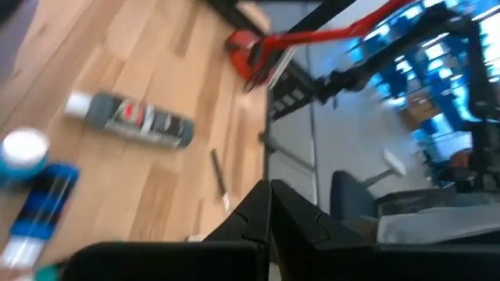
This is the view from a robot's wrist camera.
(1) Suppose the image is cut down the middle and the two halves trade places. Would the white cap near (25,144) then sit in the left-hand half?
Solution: No.
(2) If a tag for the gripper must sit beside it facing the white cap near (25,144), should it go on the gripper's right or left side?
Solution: Left.
